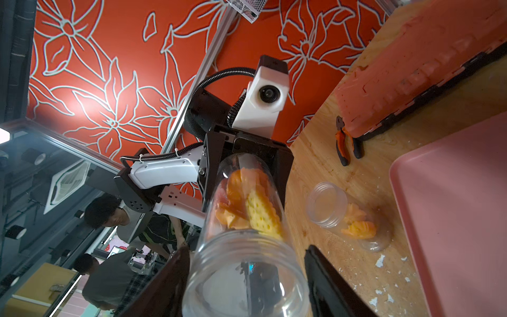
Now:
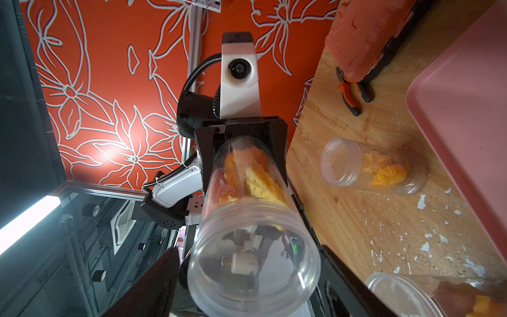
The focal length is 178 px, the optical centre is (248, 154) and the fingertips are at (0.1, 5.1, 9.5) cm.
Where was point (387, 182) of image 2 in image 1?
[358, 235]
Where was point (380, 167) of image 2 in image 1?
[356, 220]
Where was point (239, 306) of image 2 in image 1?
out of view
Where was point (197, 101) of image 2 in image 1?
[211, 102]
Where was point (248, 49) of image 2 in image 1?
[283, 80]
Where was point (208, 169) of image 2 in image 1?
[213, 177]
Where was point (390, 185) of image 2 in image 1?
[358, 238]
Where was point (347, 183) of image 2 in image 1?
[328, 225]
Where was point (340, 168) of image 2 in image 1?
[326, 210]
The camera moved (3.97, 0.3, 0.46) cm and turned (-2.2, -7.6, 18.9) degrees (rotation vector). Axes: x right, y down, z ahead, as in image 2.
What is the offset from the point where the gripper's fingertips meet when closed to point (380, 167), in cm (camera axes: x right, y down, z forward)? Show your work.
Same point in image 1: (356, 220)
Lens distortion: small, but non-square pixels can throw off triangulation
Depth ~ 24.7 cm
Right of the camera ~ 18.5 cm
Down from the camera ~ 1.7 cm
Offset = (right, down, depth) - fingertips = (18.5, 1.7, 24.7) - (0.1, 5.1, 9.5) = (18.4, -3.4, 15.2) cm
Between the fingers? no
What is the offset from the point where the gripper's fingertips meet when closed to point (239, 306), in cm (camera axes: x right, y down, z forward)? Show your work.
Same point in image 1: out of view, so can't triangulate
Depth ~ 8.4 cm
Right of the camera ~ -0.4 cm
Down from the camera ~ 6.7 cm
Offset = (right, down, depth) - fingertips = (-0.4, 6.7, 8.4) - (0.1, 5.1, 9.5) = (-0.5, 1.6, -1.1) cm
Between the fingers? yes
